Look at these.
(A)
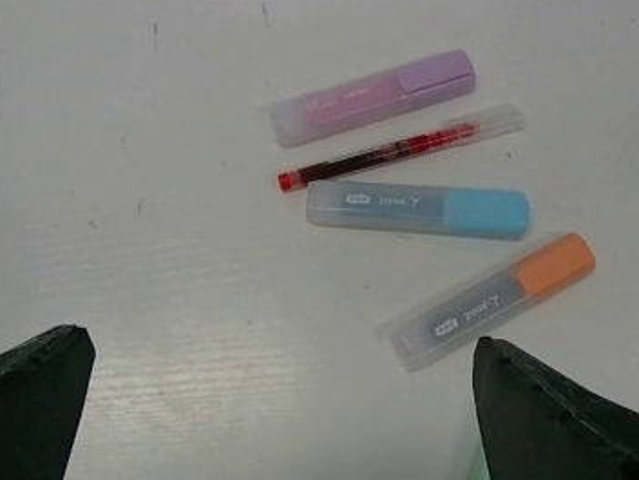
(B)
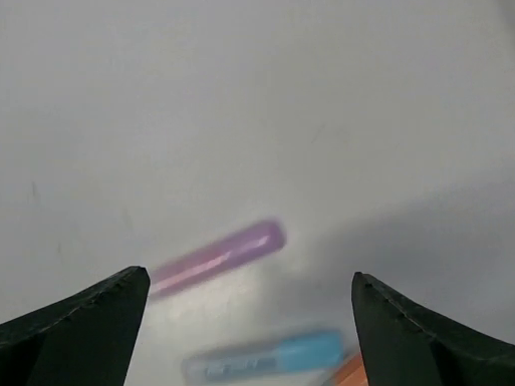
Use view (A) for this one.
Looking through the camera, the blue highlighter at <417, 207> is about 37.1 cm away.
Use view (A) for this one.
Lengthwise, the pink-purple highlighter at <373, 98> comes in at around 11.5 cm.
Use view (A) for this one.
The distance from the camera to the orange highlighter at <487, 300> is 36.6 cm.
